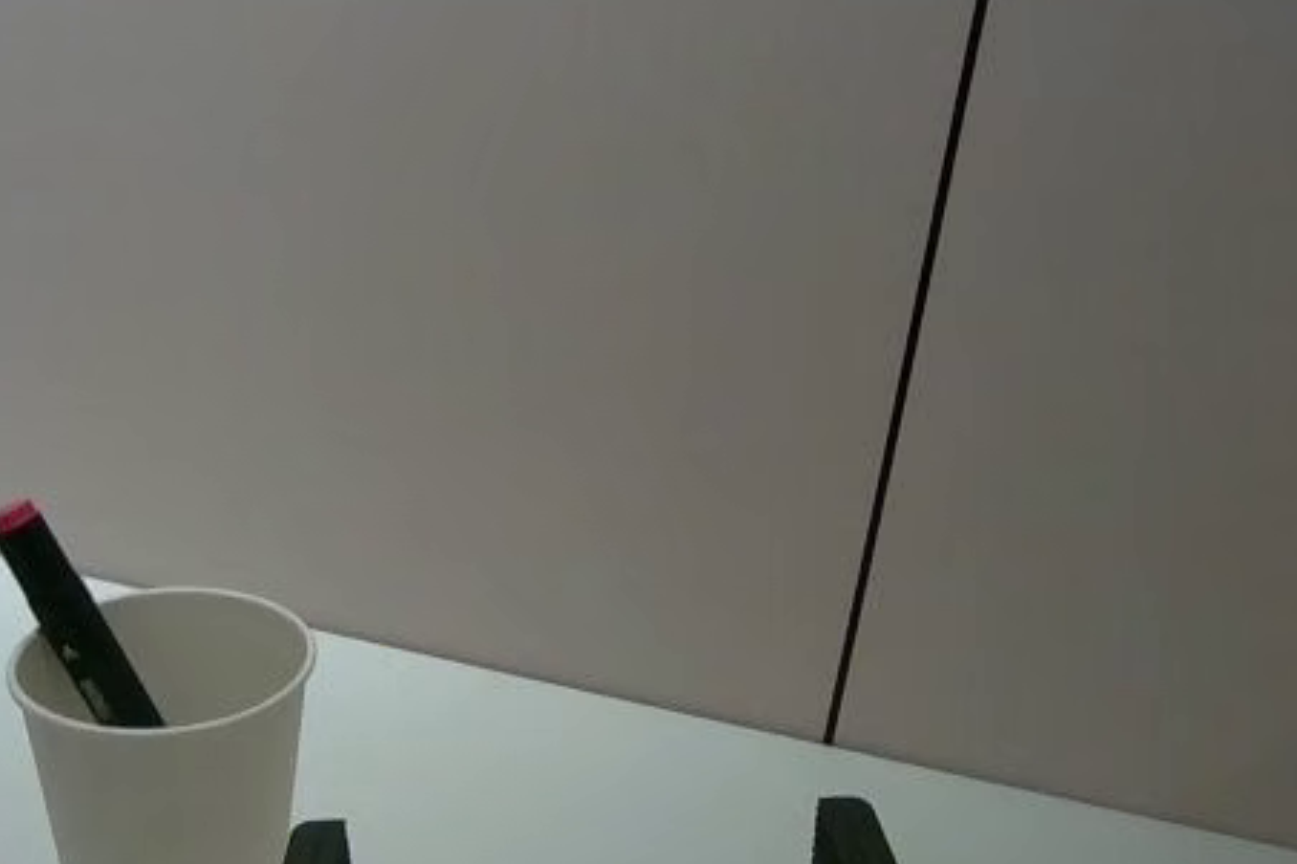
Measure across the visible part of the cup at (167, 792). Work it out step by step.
Actual size ≈ 7.2 cm
Endpoints: (48, 825), (298, 757)
Size in pixels = sqrt((298 - 48)^2 + (825 - 757)^2) = 259 px
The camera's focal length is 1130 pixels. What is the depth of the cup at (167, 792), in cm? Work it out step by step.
Distance = focal length * actual size / size in pixels = 1130 * 7.2 / 259 = 31.4 cm
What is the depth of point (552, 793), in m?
0.474
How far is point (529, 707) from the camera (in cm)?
53.2
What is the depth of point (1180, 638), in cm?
45.7
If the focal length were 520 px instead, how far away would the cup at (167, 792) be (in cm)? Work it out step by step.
Distance = focal length * actual size / size in pixels = 520 * 7.2 / 259 = 14.5 cm
